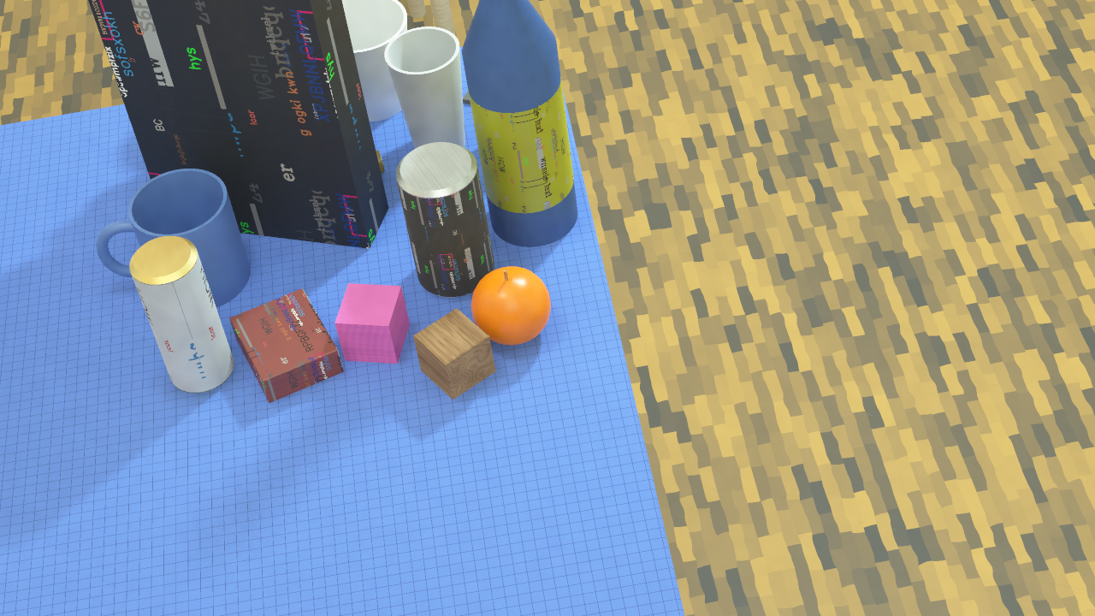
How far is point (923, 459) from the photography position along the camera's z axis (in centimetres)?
243.2

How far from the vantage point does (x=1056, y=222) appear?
8.882ft

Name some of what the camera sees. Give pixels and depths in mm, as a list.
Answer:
- can (182,313): 1434 mm
- cup (429,84): 1594 mm

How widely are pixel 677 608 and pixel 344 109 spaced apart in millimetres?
494

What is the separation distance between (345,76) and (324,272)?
0.183 metres

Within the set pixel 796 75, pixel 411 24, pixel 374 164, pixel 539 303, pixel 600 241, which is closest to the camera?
pixel 539 303

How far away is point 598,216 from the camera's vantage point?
9.241 ft

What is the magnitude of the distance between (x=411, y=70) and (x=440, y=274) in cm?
22.4

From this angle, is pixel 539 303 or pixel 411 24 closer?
pixel 539 303

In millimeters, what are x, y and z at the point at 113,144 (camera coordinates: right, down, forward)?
(-407, -154, 1737)

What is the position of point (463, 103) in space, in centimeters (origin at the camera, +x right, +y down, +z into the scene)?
(-7.9, -19.0, 172.4)

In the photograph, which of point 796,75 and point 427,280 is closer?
point 427,280

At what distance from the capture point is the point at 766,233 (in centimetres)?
275.2

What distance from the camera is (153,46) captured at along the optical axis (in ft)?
4.893

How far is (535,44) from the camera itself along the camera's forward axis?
4.747 ft

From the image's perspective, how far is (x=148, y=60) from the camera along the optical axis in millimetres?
1504

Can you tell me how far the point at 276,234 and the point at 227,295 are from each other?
0.268 ft

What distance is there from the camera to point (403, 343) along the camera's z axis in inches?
59.75
